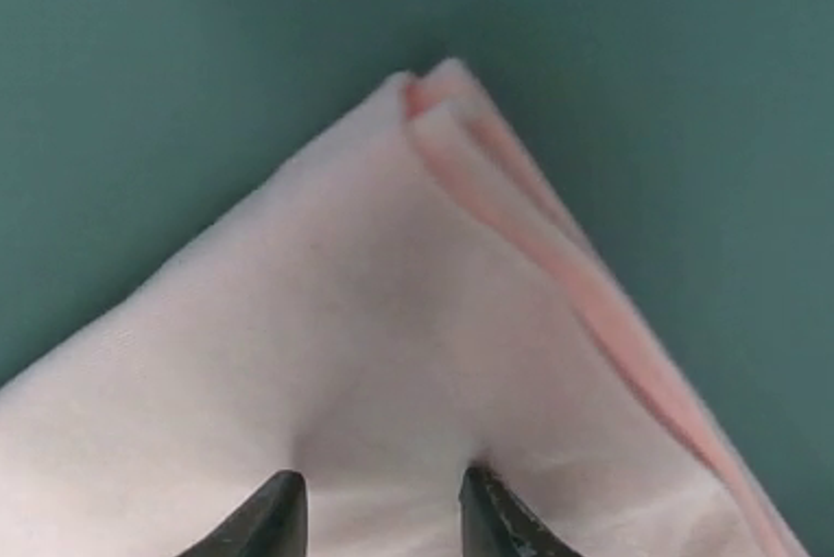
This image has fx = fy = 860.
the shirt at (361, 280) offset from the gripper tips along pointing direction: 1.7 centimeters.
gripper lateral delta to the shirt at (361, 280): 0.3 centimeters left.
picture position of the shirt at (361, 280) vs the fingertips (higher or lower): Higher.
